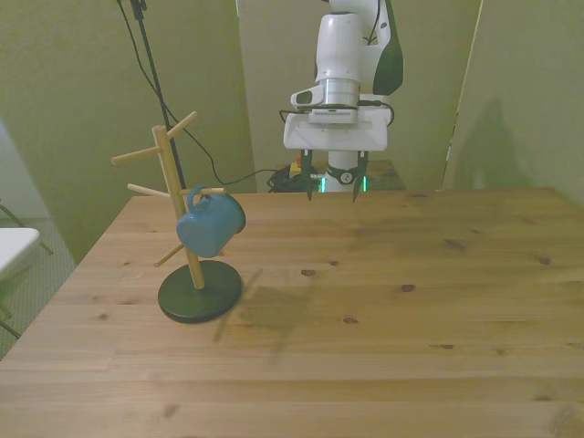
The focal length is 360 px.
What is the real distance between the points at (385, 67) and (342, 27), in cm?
12.6
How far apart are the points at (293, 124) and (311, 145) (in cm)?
5.4
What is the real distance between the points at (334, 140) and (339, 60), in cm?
13.9
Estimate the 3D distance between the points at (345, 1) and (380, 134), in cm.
36.0
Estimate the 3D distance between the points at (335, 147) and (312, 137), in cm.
4.8
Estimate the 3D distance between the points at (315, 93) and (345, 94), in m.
0.056
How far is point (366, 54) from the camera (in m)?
0.713
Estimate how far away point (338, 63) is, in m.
0.642
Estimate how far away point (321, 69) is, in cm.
66.3
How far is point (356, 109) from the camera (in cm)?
67.6
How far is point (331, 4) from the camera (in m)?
0.825
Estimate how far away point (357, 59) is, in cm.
64.9
